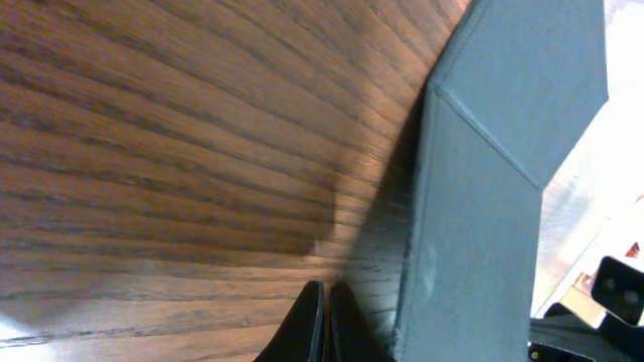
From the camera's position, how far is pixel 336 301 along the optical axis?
77mm

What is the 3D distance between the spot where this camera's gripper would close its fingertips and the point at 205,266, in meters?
0.03

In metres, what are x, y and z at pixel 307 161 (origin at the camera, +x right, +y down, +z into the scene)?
(-0.005, -0.005, 0.087)

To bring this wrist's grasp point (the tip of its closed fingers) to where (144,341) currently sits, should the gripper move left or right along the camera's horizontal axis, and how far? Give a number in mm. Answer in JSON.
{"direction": "left", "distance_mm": 45}

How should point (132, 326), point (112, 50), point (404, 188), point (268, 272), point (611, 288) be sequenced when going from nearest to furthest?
point (112, 50)
point (132, 326)
point (268, 272)
point (404, 188)
point (611, 288)

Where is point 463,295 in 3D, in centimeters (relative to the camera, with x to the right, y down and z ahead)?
(5.4, 4.5, 12.8)

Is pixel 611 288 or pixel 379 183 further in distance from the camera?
pixel 611 288

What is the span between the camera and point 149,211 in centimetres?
6.7

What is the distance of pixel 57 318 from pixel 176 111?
49mm

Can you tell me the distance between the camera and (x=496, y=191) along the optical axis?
0.15 m

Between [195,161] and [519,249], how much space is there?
19.3 cm

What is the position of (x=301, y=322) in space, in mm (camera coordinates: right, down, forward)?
(-5, 29, 67)

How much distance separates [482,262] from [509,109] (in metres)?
0.07

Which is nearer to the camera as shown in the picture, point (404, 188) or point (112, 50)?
point (112, 50)

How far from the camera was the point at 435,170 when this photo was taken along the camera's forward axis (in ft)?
0.34

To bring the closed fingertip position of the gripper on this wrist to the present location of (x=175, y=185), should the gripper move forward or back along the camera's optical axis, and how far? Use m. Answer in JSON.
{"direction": "back", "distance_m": 0.028}

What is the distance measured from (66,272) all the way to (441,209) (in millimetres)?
101

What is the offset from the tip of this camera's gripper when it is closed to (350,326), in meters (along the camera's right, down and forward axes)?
(0.006, -0.005, -0.030)

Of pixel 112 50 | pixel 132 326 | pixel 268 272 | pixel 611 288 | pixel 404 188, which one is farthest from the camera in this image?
pixel 611 288

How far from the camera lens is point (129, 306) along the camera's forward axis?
75 millimetres

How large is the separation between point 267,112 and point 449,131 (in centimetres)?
6.7

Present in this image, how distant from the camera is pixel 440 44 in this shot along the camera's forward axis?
96mm

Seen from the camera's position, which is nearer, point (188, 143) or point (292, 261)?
point (188, 143)

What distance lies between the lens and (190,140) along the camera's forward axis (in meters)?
0.06

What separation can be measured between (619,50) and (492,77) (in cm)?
14.6

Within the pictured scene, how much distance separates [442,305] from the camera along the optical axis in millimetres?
113

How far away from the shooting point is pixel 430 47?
0.308 feet
